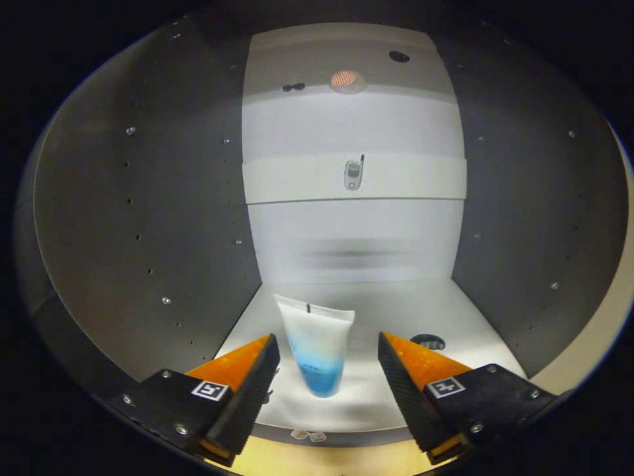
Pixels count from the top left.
Query: Give me the range from the camera to point [242, 358]. A rough figure will do.
Result: 104 millimeters
Query: Give me the range from the camera to point [240, 219]. A rough figure will do.
Result: 305 millimeters
Query: Give me the range from the camera to point [229, 300]. A rough figure will do.
Result: 254 millimeters
Query: Give me the range from the camera to point [152, 285]. A rough figure will do.
Result: 133 millimeters
Query: Give me the range from the camera to point [351, 393]. A rough figure will do.
Result: 147 millimeters
Query: Give me the range from the camera to point [294, 245]. A rough figure will do.
Result: 337 millimeters
Query: What's the range from the camera to point [405, 153]? A rough figure will do.
Result: 268 millimeters
